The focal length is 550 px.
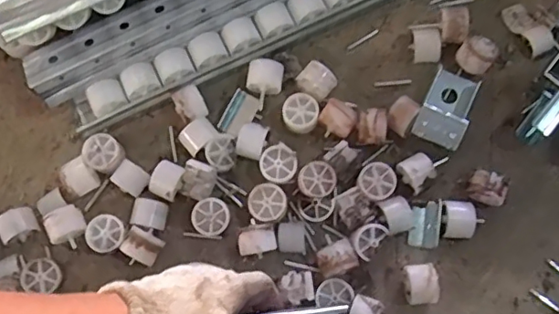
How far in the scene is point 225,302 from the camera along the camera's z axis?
0.400m

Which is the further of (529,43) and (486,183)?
(529,43)

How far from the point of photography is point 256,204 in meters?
0.514

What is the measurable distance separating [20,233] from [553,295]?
19.74 inches

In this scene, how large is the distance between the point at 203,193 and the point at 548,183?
332mm

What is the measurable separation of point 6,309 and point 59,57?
26.3 cm

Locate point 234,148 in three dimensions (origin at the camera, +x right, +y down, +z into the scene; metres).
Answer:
(-0.043, -0.008, 0.529)

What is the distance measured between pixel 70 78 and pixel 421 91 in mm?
340

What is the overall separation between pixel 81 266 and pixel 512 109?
0.451 m

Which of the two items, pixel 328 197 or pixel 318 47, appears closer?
pixel 328 197

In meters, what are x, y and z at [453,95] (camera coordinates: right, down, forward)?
(0.174, -0.062, 0.552)

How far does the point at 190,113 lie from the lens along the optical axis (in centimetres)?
53.0

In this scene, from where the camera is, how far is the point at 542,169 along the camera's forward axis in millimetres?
536

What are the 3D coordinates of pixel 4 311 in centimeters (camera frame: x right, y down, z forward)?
(-16.0, 9.0, 32.1)

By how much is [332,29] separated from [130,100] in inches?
8.60

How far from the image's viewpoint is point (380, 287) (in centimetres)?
51.4

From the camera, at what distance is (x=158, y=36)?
1.705 feet

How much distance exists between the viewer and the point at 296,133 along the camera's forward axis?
0.546 metres

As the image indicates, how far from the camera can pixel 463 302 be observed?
0.514m

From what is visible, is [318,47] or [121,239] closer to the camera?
[121,239]

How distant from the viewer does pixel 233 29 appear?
547 millimetres
